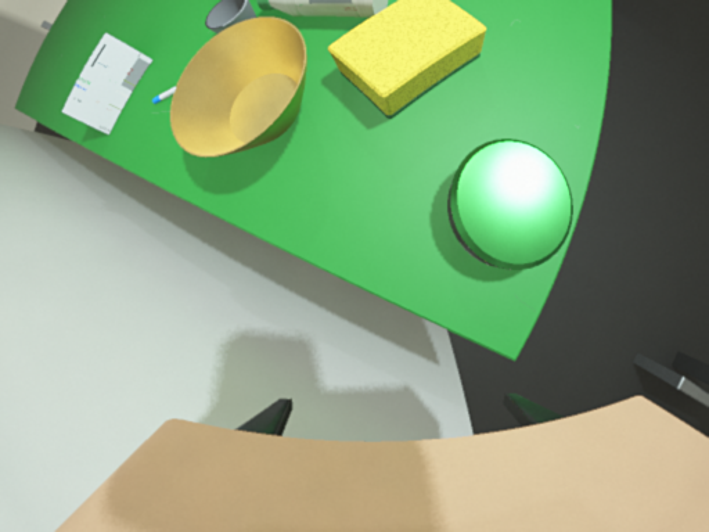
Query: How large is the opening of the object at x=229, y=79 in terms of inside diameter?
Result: 4.8 inches
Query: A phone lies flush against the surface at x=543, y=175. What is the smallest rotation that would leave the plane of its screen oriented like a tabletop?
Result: 0°
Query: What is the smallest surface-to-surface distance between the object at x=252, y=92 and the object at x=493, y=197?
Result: 4.5 inches
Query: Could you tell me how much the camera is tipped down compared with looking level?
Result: 77°
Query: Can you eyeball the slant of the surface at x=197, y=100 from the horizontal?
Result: 65°
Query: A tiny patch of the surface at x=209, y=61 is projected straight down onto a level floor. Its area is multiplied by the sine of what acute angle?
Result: 23°
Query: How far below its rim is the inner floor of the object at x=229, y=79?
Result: 2.1 inches
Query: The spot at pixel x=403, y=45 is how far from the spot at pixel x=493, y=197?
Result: 4.9 inches
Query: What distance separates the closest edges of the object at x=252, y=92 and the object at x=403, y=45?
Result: 0.7 inches
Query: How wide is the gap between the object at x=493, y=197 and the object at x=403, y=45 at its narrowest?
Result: 2.5 inches
